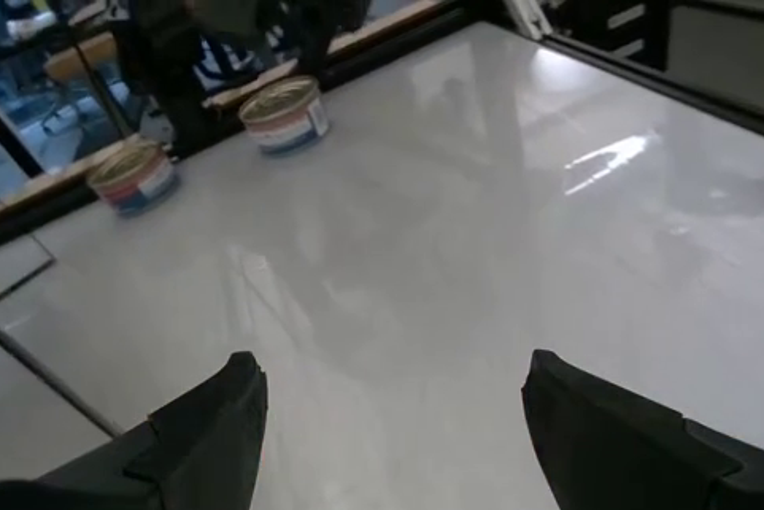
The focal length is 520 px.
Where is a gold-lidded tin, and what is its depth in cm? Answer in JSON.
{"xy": [283, 116], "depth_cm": 48.6}
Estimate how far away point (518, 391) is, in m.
0.239
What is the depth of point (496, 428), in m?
0.230
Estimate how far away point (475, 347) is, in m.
0.266
